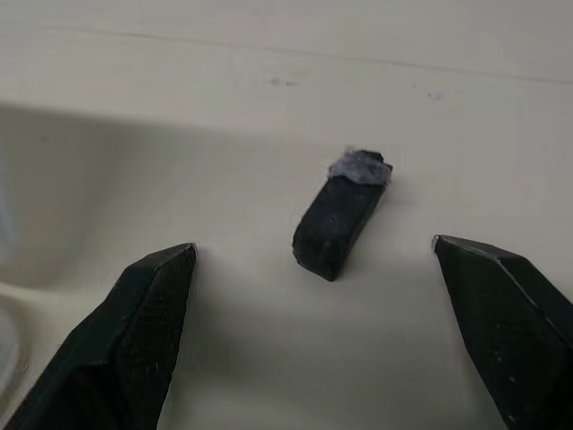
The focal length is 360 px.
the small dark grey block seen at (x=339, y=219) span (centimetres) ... 3.9
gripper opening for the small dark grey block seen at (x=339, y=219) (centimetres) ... 1.5
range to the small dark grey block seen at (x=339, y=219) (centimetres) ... 9.2
